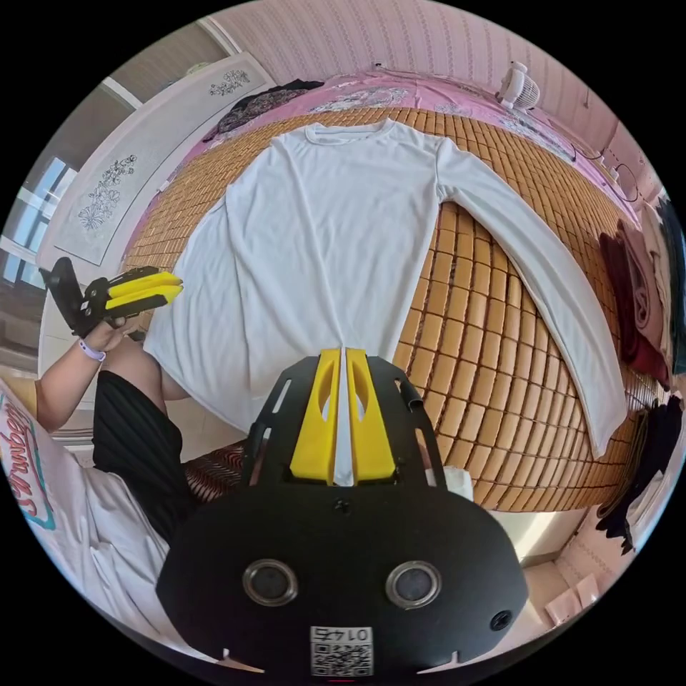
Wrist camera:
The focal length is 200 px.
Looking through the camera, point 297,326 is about 0.25m away.
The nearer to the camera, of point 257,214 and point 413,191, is point 413,191.
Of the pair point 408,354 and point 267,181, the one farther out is point 267,181.
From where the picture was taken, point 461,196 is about 0.20m away.
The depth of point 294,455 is 0.06m.
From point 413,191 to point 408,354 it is 0.25m.
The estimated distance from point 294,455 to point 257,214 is 0.39m.
